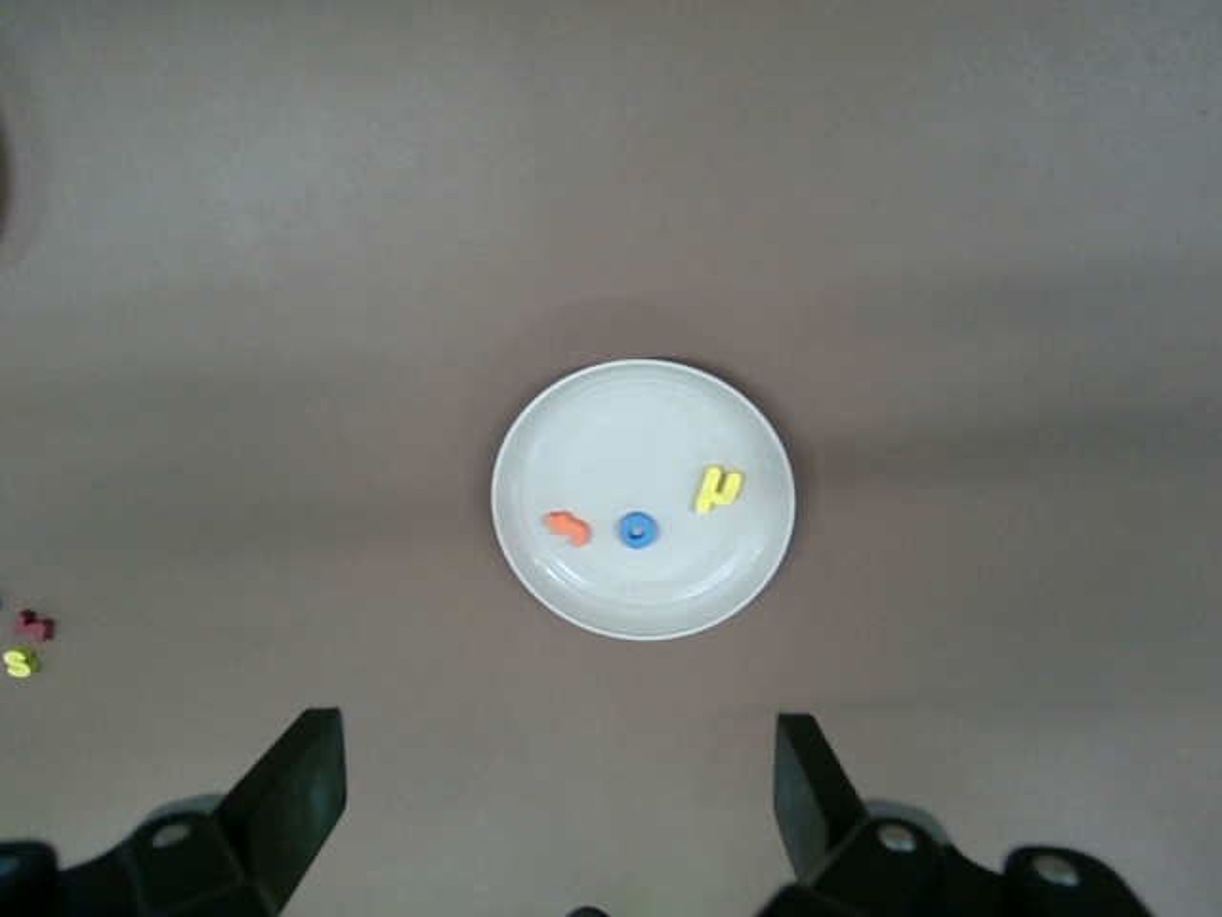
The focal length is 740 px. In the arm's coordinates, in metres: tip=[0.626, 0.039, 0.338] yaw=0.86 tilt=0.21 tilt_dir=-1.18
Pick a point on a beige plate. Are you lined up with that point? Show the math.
Beige plate: pixel (631, 411)
Spot straight below the gripper: (642, 400)
Offset right in the image ≈ -0.008 m
Offset up in the image ≈ -0.008 m
Image right, in the arm's axes = (cos(yaw), sin(yaw)) = (cos(0.86), sin(0.86)) = (0.652, 0.758)
Image up, in the arm's axes = (-sin(yaw), cos(yaw)) = (-0.758, 0.652)
Move = offset right × image right + offset up × image up = -0.008 × (0.652, 0.758) + (-0.008) × (-0.758, 0.652) = (0.001, -0.011) m
Target = tip + move = (0.626, 0.039) + (0.001, -0.011) = (0.627, 0.028) m
Length of the move = √(0.001² + (-0.011)²) = 0.011 m
Lined up (within 0.02 m)? 0.011 < 0.02, so yes
